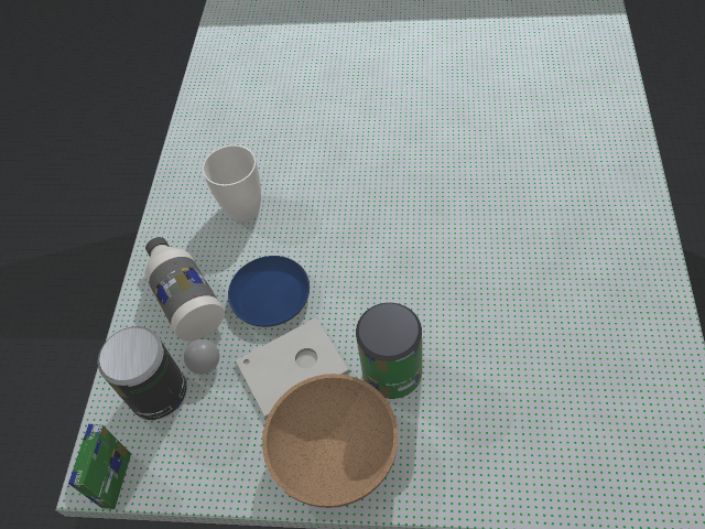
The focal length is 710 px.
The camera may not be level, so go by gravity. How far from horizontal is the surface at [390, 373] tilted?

roughly 90 degrees

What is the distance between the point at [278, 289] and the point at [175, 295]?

roughly 14.0 centimeters

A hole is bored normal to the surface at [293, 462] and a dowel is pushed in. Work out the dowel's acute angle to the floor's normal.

roughly 40 degrees

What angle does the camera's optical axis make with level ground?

roughly 55 degrees

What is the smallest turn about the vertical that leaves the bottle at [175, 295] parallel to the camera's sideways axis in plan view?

roughly 58 degrees

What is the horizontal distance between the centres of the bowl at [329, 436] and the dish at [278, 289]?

roughly 23.7 centimeters

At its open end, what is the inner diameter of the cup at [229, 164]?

roughly 7.0 centimeters

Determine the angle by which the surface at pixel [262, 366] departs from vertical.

roughly 90 degrees

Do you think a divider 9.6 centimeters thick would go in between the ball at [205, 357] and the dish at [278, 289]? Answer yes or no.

no

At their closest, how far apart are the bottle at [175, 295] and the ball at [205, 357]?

roughly 1.6 centimeters

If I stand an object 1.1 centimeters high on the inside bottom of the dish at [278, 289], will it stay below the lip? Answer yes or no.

yes

